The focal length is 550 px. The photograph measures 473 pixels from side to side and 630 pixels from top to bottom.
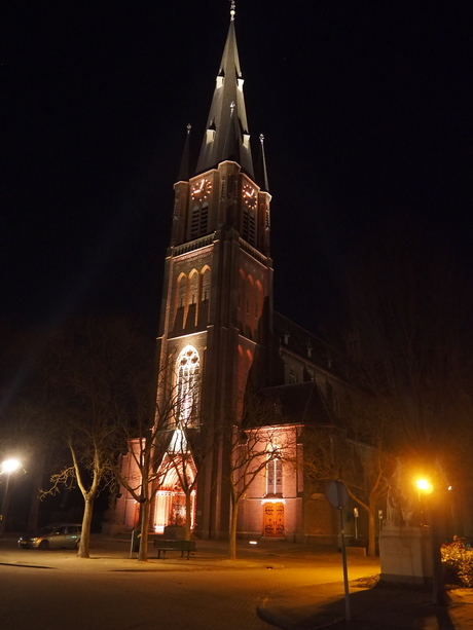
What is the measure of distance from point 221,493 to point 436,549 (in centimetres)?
3167

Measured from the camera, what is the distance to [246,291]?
52281mm

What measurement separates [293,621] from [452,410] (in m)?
6.97

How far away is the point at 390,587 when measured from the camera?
623 inches

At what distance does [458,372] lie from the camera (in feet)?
47.4

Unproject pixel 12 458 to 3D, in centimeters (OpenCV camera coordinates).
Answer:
(-1134, 730, 2773)

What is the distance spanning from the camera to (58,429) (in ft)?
123

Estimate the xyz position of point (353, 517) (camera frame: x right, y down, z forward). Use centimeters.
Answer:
(913, 1585, 4278)

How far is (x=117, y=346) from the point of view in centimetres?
2830

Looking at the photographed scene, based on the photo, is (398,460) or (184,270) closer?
(398,460)

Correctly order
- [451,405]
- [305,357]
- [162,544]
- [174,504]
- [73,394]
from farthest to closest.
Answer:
[305,357] > [174,504] > [73,394] > [162,544] > [451,405]

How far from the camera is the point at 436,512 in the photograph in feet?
45.6

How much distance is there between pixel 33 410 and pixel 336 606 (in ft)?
90.2

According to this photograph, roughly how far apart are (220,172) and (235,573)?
43.3m

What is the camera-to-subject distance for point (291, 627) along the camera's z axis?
10.7 m

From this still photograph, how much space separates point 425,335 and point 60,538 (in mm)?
25450

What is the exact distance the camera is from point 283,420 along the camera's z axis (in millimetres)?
44625

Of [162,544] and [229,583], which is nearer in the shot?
[229,583]

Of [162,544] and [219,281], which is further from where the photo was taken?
[219,281]

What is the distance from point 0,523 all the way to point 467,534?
44.5m

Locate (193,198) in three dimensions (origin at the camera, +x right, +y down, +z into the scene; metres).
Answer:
(-4.52, -12.31, 57.94)

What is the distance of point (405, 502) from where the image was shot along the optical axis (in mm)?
16797

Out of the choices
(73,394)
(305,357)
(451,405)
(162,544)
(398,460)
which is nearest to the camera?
(451,405)
